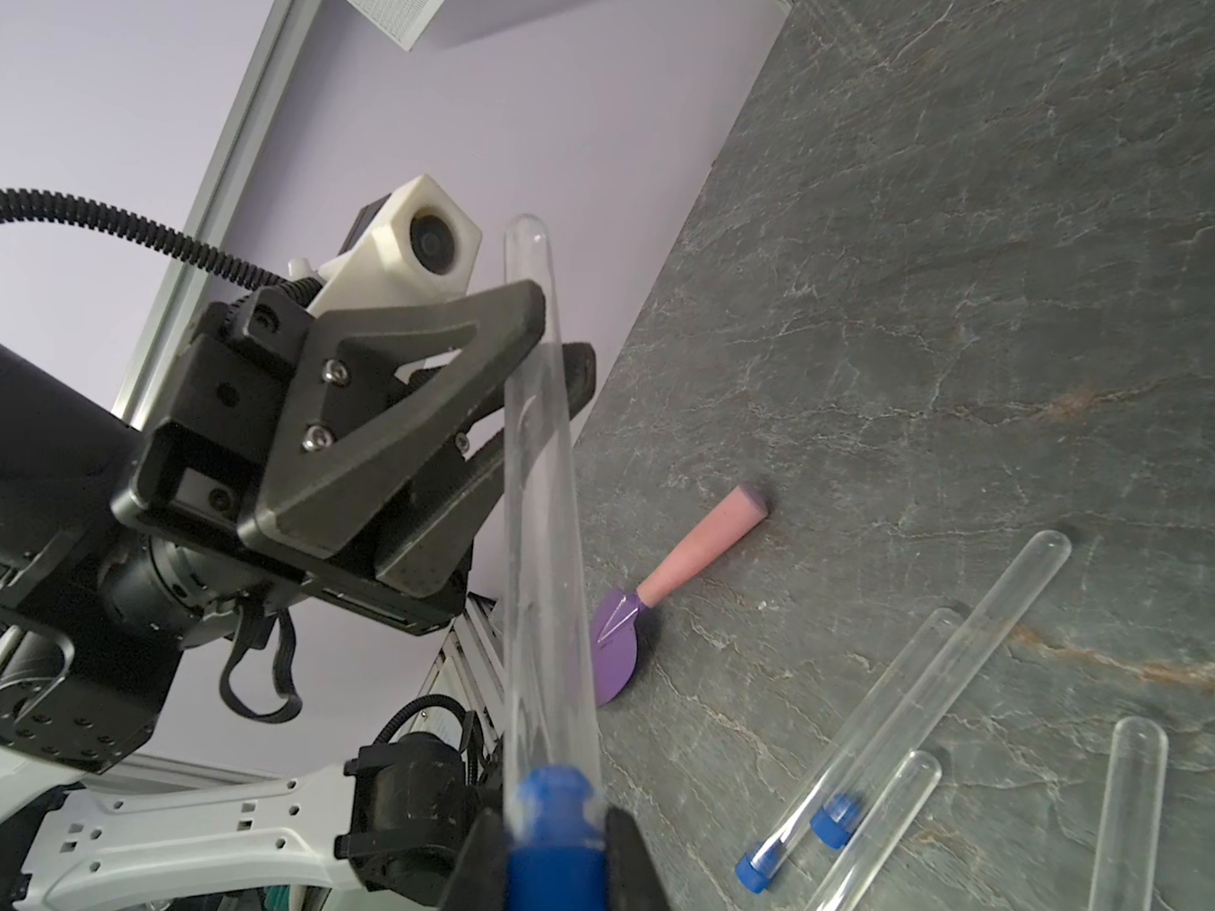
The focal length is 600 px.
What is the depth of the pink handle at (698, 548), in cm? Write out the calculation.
Physical span ≈ 10.2 cm
Edge pixels: (641, 601), (759, 494)
Span in the image = √((759 − 641)² + (601 − 494)²) = 159 px
Depth = focal length × physical span / span in the image = 600 × 10.2 / 159 = 38.5 cm
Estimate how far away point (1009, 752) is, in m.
0.240
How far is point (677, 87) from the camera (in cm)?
60.4
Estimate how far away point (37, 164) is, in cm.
46.9
